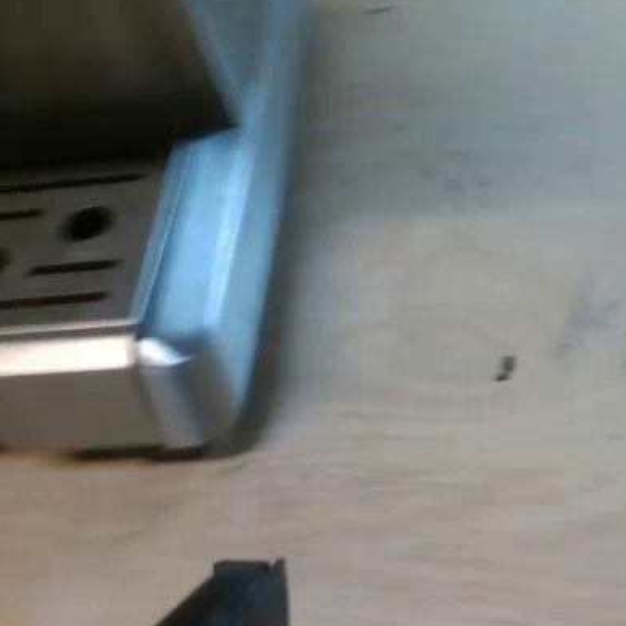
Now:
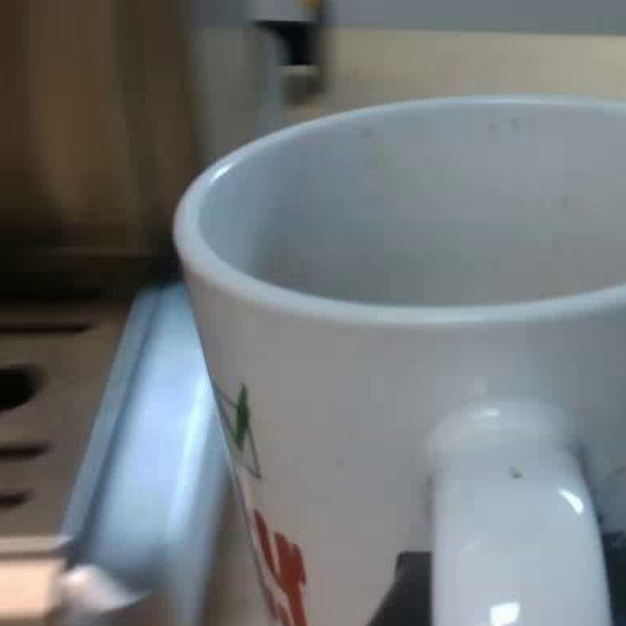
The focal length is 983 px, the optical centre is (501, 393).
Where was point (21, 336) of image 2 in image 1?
[95, 185]
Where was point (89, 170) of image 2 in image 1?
[119, 47]
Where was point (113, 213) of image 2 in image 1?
[145, 80]
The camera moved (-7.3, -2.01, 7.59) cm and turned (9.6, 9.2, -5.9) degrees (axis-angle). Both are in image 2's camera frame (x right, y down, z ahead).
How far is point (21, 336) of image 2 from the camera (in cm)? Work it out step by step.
Match in image 1: (95, 185)
Lens distortion: small
Without the rotation = (95, 185) rotated by (-9.6, -9.2, 5.9) degrees = (-74, 292)
Parallax in x = -74 - 21 = -95 px
Pixels from centre = -74 - 501 = -575 px
Depth = (focal length · move right - pixels from centre · move ahead) / parallax = (983 · (-7.3) - (-575) · 7.59) / (-95) = (-7175.9 - (-4364.25)) / (-95) = -2811.65 / (-95) = 29.6 cm
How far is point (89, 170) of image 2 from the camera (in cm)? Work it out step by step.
Match in image 1: (119, 47)
Lens distortion: small
Without the rotation = (119, 47) rotated by (-9.6, -9.2, 5.9) degrees = (-21, 159)
Parallax in x = -21 - 89 = -110 px
Pixels from centre = -21 - 501 = -522 px
Depth = (focal length · move right - pixels from centre · move ahead) / parallax = (983 · (-7.3) - (-522) · 7.59) / (-110) = (-7175.9 - (-3961.98)) / (-110) = -3213.92 / (-110) = 29.2 cm
